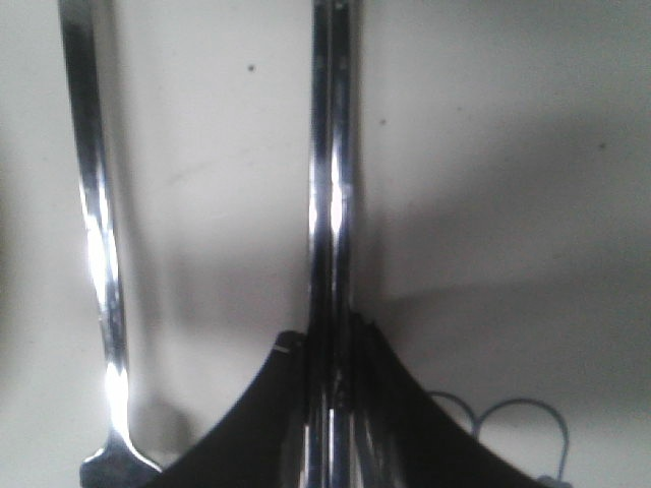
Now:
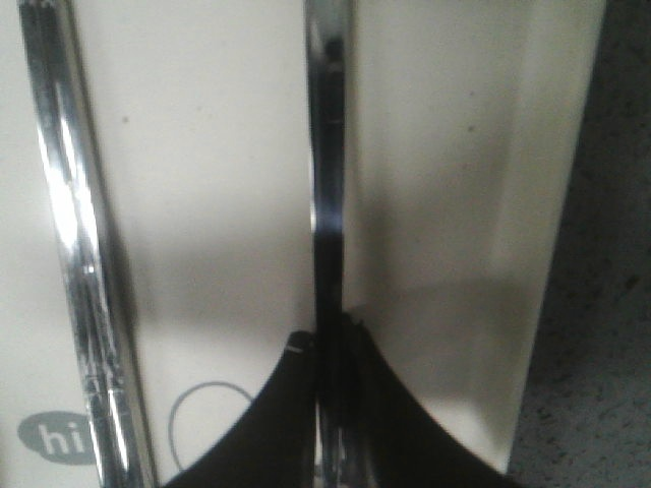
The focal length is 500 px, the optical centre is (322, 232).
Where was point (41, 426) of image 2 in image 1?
hidden
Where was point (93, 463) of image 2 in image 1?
hidden
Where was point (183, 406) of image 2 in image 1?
hidden
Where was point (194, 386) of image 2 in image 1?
hidden
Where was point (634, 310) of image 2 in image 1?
out of view
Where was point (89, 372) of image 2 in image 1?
hidden
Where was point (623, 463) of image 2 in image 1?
out of view
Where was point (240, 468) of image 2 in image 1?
on the gripper
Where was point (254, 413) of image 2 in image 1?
on the gripper
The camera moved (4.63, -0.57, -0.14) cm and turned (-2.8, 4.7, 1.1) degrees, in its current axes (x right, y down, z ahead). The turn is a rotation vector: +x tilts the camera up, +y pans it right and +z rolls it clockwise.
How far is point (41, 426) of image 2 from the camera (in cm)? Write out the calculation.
In image 1: hidden, so can't triangulate
Estimated depth ≈ 13.8 cm
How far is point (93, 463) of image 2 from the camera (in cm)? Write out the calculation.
In image 1: hidden, so can't triangulate
Estimated depth ≈ 14.2 cm
